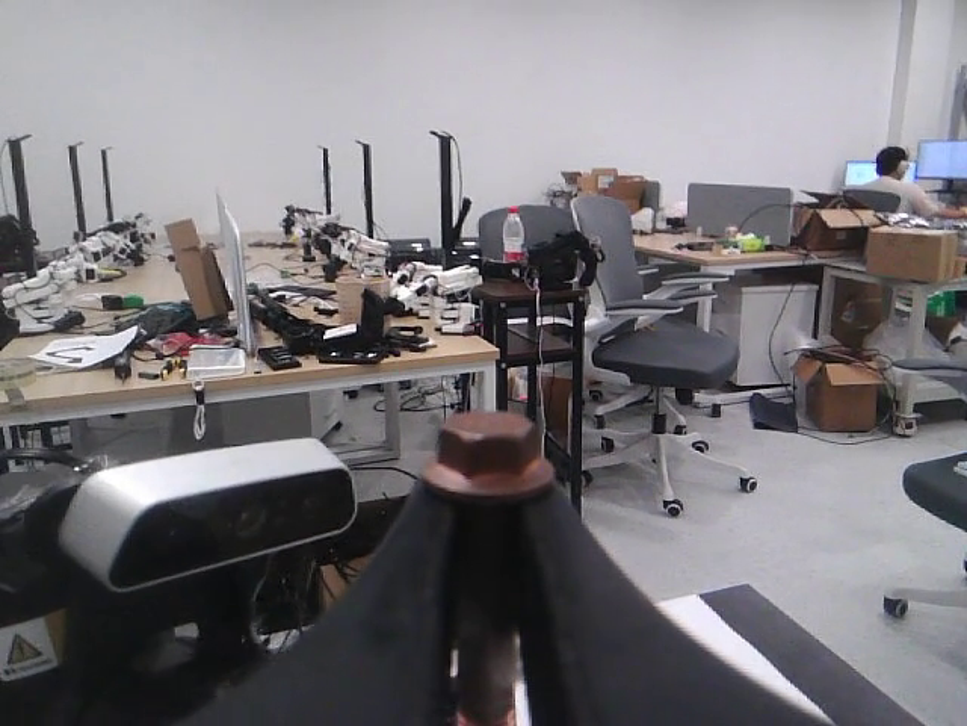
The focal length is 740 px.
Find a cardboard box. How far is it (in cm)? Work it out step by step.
Location: (922, 256)
Opposite edges: (911, 279), (914, 229)
Size in pixels = sqrt((914 - 911)^2 + (279 - 229)^2) = 50 px
Actual size: about 19.2 cm
Depth = focal length * actual size / size in pixels = 740 * 19.2 / 50 = 284.2 cm
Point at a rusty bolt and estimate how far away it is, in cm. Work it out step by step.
Location: (488, 452)
Opposite edges: (438, 452), (542, 456)
Size in pixels = sqrt((542 - 438)^2 + (456 - 452)^2) = 104 px
Actual size: about 1.6 cm
Depth = focal length * actual size / size in pixels = 740 * 1.6 / 104 = 11.4 cm
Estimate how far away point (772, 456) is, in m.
2.886
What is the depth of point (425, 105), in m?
3.969
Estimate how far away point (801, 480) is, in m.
2.681
